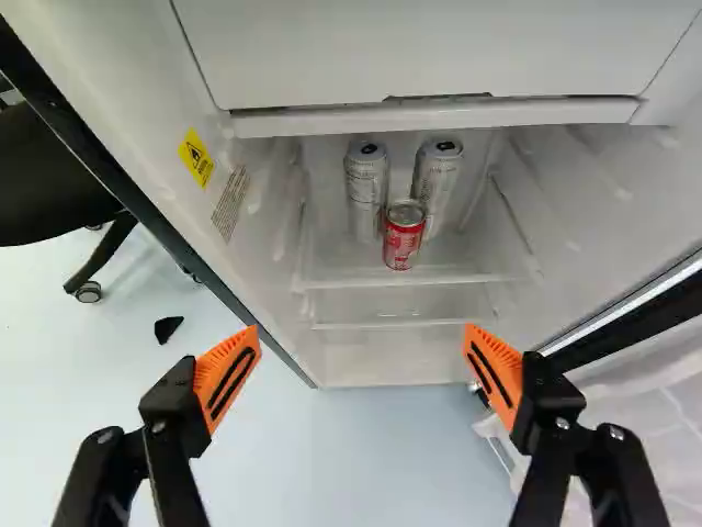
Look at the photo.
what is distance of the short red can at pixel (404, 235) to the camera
35.0 centimetres

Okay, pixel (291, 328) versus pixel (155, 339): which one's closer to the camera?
pixel (291, 328)

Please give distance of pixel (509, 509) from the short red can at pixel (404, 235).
65.4 centimetres

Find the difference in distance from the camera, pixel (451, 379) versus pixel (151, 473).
59.9 centimetres

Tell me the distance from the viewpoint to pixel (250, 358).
17.1 centimetres

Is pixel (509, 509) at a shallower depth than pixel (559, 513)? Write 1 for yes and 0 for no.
0

